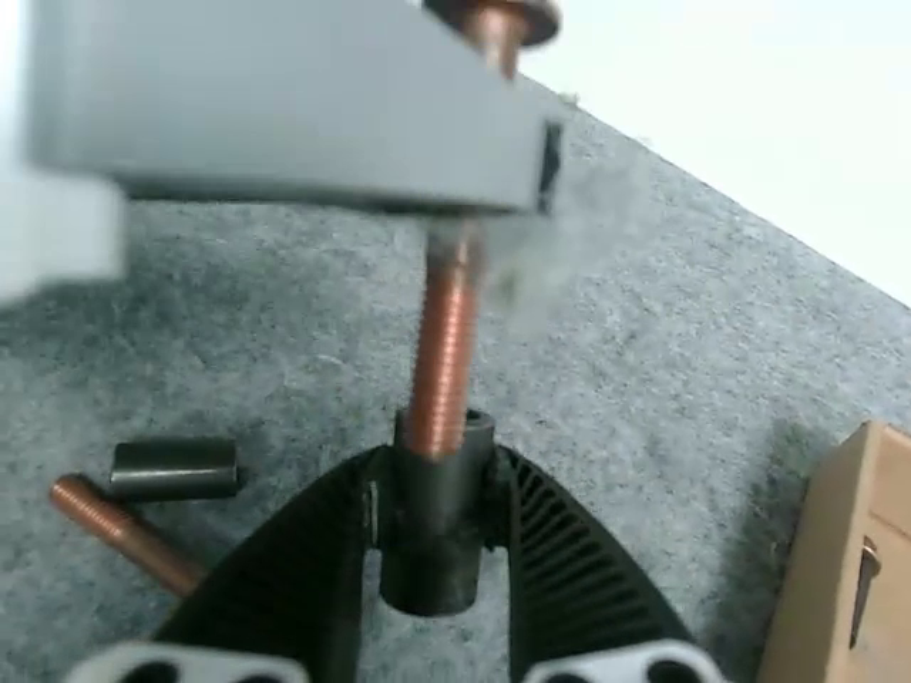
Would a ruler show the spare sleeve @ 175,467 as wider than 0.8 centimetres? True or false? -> True
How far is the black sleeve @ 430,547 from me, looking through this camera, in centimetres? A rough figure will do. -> 11 centimetres
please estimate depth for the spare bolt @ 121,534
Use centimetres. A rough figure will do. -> 18 centimetres
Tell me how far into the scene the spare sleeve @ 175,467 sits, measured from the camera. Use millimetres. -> 189 millimetres
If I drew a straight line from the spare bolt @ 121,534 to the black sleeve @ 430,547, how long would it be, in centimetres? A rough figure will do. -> 11 centimetres
